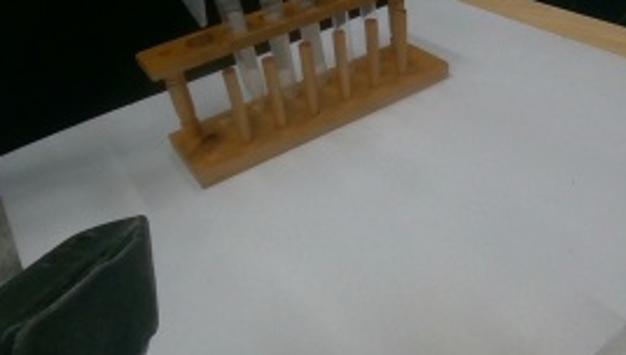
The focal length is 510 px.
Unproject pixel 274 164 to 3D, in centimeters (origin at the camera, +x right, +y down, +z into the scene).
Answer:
(-2.8, -0.9, 39.1)

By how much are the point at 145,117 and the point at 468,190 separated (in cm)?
29.9

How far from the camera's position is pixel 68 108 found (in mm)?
1183

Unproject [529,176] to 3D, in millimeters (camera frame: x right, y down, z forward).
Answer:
(148, -1, 338)

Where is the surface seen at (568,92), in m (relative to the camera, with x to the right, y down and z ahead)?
(0.212, -0.071, 0.410)

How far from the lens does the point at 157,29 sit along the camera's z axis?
44.78 inches

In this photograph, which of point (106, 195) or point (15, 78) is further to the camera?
point (15, 78)

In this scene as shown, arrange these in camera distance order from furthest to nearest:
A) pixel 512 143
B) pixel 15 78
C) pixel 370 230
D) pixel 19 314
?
pixel 15 78, pixel 512 143, pixel 370 230, pixel 19 314

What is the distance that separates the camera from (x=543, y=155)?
353mm

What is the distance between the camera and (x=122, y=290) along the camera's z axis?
0.250ft

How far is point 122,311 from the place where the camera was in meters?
0.08

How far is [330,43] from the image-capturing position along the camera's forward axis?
0.55 metres

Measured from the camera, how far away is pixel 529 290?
0.869ft

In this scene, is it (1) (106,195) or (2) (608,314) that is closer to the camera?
(2) (608,314)

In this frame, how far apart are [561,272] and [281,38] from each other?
264 millimetres

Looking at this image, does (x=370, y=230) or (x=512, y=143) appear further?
(x=512, y=143)

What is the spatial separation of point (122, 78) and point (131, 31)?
11.0cm

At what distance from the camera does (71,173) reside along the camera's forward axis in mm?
422

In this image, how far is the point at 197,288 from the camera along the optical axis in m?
0.30

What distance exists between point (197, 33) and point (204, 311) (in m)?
0.21

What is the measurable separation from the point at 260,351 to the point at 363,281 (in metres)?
0.07

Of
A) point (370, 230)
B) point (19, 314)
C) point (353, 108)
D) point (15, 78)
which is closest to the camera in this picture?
point (19, 314)

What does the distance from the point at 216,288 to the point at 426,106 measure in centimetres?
23.2
